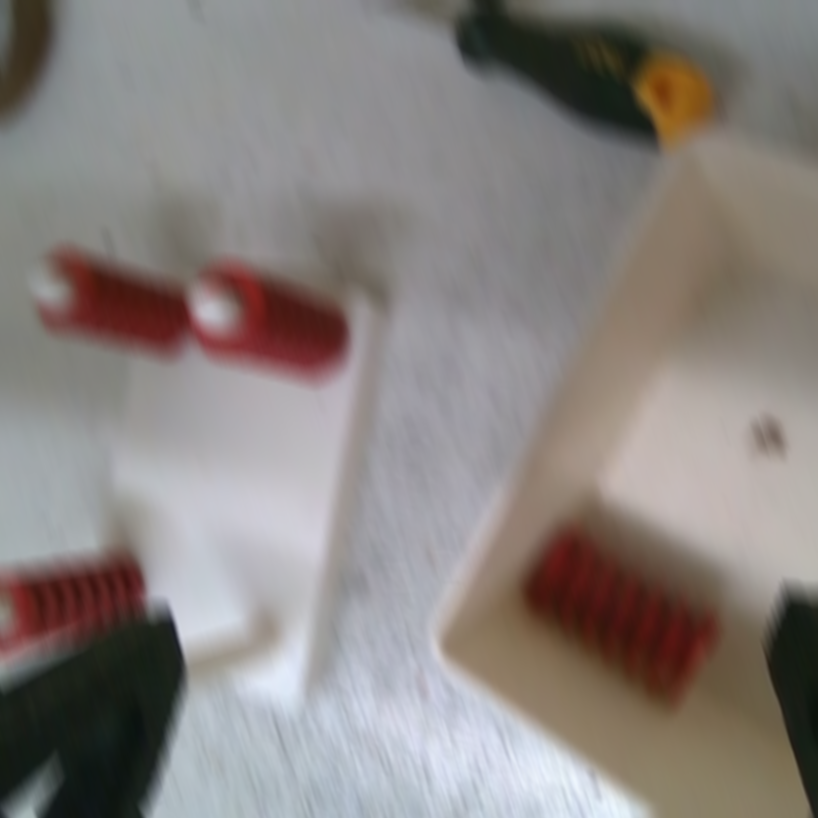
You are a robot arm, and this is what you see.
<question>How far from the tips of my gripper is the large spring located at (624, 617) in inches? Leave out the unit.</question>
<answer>4.3</answer>
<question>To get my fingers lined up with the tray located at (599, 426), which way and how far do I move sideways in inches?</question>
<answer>1.5 to the right</answer>
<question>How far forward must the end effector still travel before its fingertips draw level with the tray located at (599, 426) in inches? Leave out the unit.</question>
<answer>4.0</answer>
